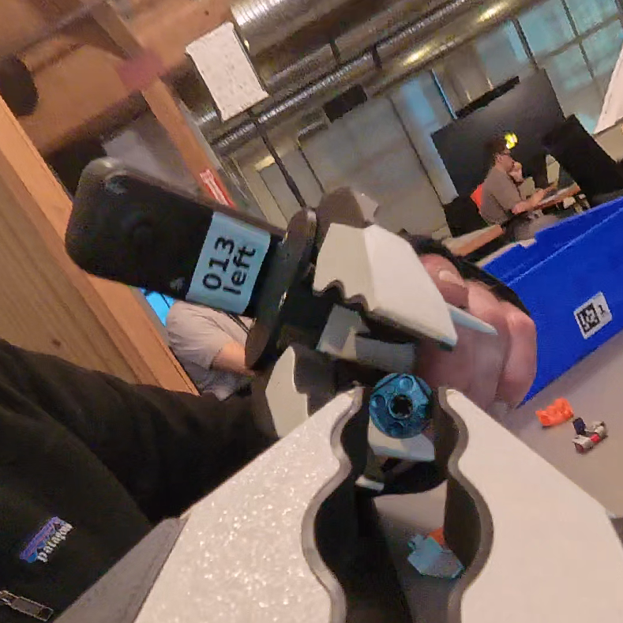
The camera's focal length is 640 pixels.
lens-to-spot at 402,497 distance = 50.6 centimetres.
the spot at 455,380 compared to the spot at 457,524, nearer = The spot at 457,524.
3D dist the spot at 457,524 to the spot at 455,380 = 16.8 centimetres.
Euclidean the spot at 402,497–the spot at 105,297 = 55.6 centimetres.
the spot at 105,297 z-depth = 91.7 centimetres.
